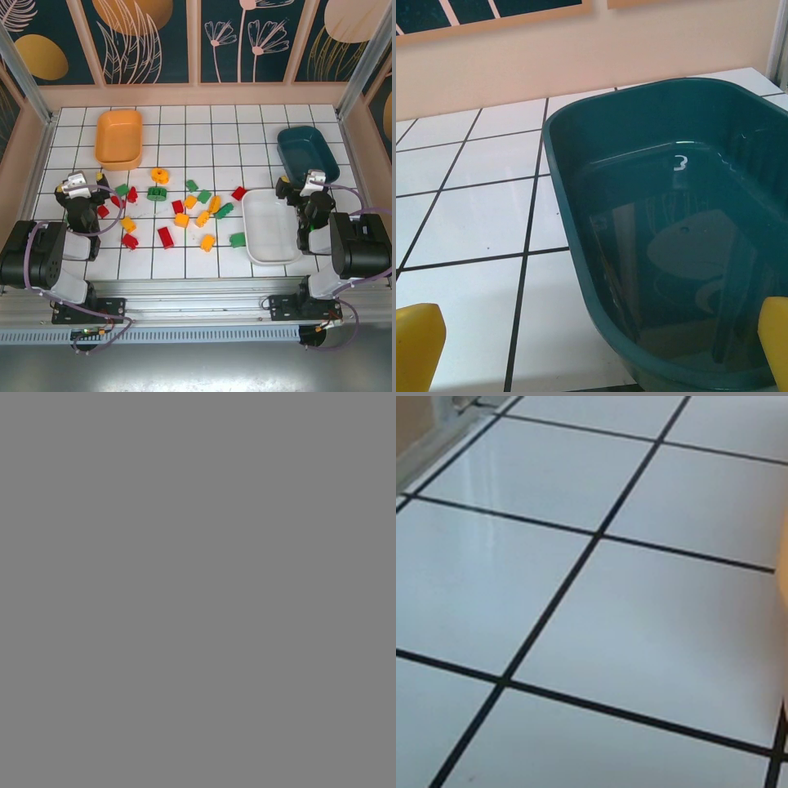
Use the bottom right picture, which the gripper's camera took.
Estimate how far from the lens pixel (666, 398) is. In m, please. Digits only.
0.475
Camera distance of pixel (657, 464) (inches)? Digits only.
16.1
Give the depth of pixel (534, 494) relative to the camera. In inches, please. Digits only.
15.2
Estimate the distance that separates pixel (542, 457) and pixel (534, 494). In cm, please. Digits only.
3.8
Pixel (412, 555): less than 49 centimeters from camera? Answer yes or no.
yes
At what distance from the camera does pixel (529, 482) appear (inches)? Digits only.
15.6
